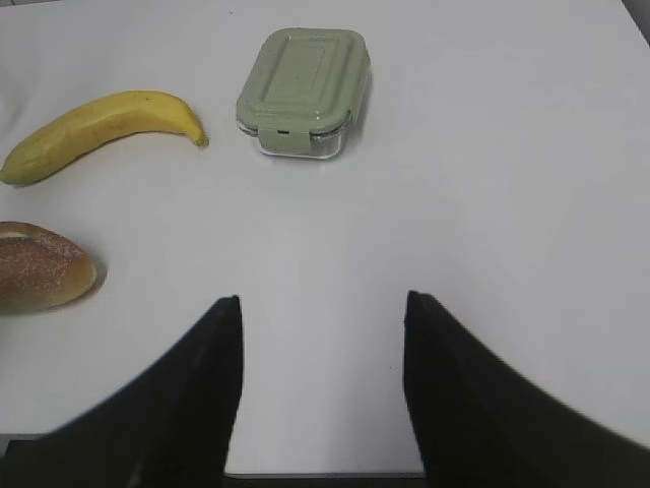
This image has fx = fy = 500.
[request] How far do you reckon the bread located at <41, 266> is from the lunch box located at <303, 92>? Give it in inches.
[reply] About 9.8 in
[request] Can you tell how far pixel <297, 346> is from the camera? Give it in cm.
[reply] About 36.3 cm
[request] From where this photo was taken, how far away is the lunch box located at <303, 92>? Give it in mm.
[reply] About 438 mm
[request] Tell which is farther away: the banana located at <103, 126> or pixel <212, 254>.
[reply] The banana located at <103, 126>
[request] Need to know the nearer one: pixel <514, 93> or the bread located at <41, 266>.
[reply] The bread located at <41, 266>
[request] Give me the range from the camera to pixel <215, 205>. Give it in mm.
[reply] About 448 mm
